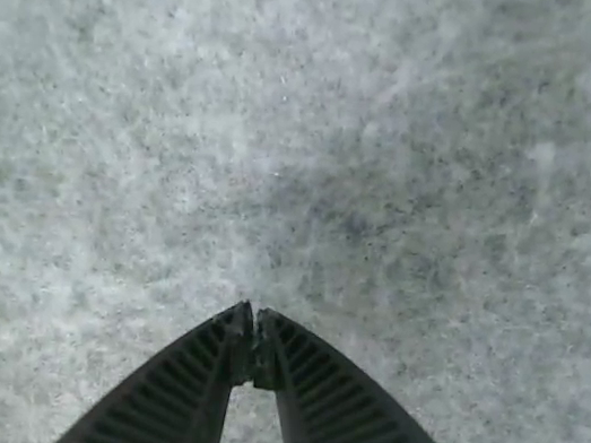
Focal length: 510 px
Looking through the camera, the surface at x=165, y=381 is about 0.10 metres away.
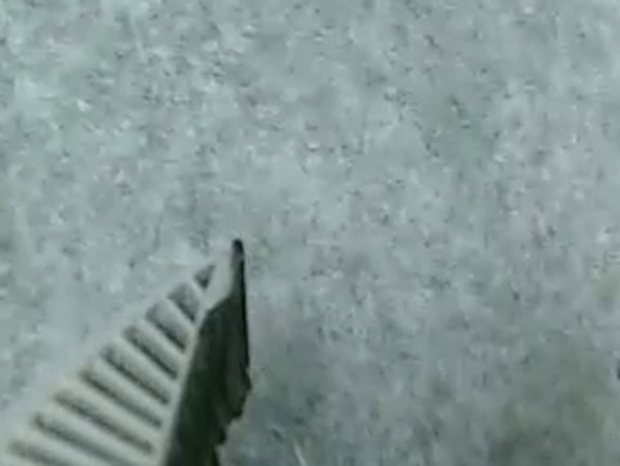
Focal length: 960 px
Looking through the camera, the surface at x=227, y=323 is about 0.12 metres away.
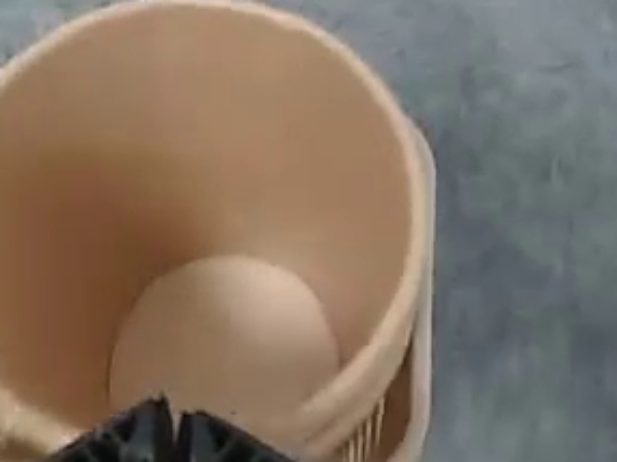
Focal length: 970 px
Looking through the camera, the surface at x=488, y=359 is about 0.33 metres away.
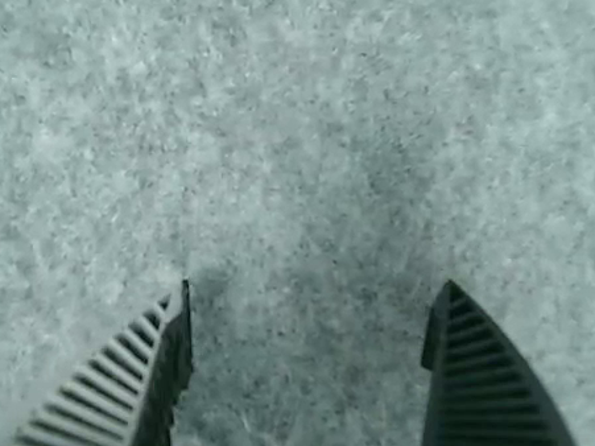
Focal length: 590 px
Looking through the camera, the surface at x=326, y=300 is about 0.14 metres away.
